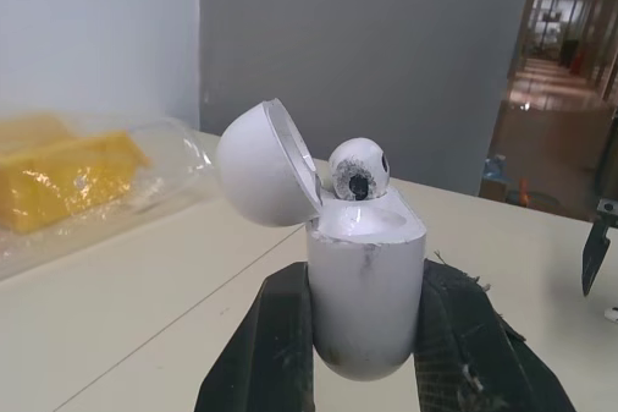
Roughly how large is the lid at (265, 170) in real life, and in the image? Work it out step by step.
Physical size ~ 1.9 cm
Endpoints: (239, 117), (292, 224)
Size in the image = sqrt((292 - 239)**2 + (224 - 117)**2) = 119 px
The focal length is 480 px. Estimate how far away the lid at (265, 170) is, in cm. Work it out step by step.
Depth = focal length * physical size / size in the image = 480 * 1.9 / 119 = 7.7 cm
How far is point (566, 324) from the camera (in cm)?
37.6
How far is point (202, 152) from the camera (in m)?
0.523
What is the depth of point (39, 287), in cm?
37.1
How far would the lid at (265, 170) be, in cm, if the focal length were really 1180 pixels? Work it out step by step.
Depth = focal length * physical size / size in the image = 1180 * 1.9 / 119 = 18.8 cm
